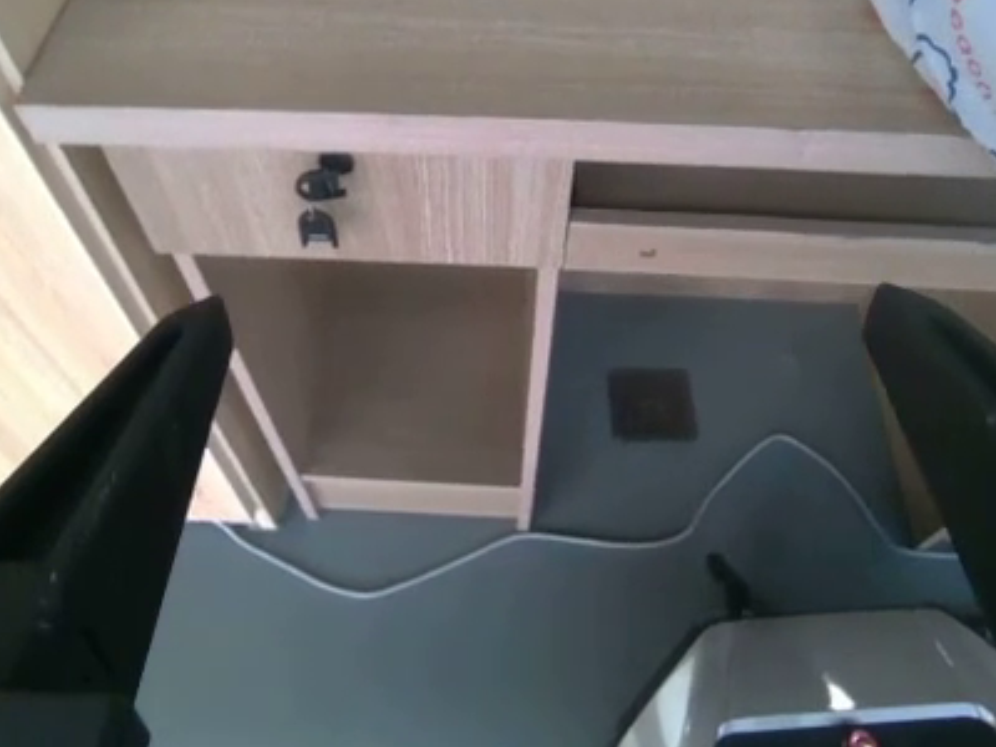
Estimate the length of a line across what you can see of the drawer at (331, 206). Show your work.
Real span: about 26.8 cm
Opposite edges: (131, 200), (567, 214)
Apparent span = sqrt((567 - 131)^2 + (214 - 200)^2) = 436 px
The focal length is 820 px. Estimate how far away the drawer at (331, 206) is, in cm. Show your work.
Distance = focal length * real span / apparent span = 820 * 26.8 / 436 = 50.4 cm
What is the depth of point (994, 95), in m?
0.375
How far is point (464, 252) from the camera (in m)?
0.531
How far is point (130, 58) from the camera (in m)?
0.451
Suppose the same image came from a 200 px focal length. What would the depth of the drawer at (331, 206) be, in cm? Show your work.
Distance = focal length * real span / apparent span = 200 * 26.8 / 436 = 12.3 cm
